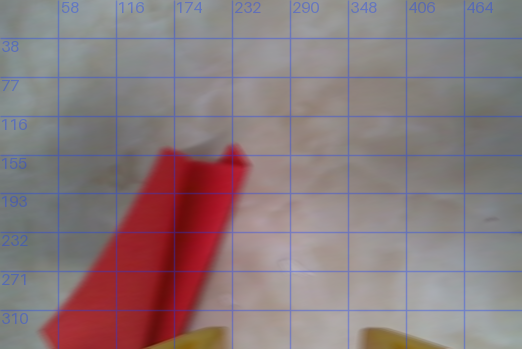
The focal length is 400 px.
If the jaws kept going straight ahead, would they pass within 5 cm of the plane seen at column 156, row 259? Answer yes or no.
no
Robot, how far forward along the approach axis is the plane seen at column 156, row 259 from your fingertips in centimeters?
9.4 cm
